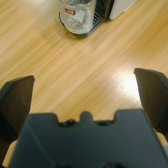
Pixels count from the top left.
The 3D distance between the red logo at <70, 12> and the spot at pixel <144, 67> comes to 20.2 cm.
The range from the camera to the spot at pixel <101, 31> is 31.4 cm.
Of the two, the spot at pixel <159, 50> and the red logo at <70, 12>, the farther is the spot at pixel <159, 50>.
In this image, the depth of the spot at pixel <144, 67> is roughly 30.4 cm.
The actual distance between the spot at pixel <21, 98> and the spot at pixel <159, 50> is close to 32.3 cm.
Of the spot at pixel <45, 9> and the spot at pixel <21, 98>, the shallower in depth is the spot at pixel <21, 98>.
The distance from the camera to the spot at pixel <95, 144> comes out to 4.8 cm.
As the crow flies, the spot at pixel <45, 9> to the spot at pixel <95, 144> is 35.3 cm.
